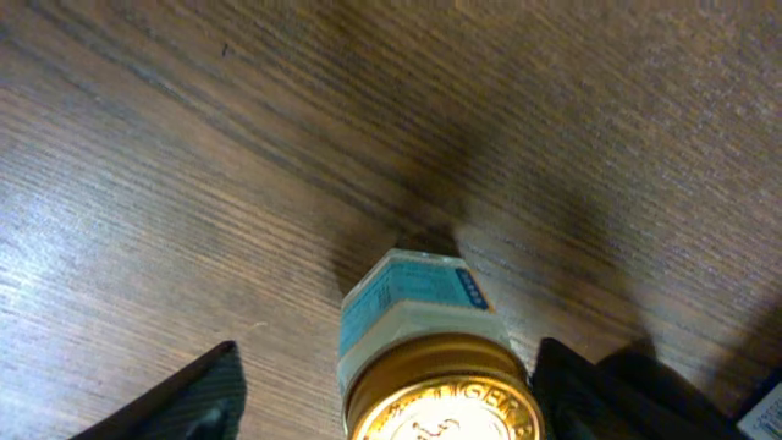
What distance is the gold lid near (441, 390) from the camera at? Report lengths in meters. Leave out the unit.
0.069
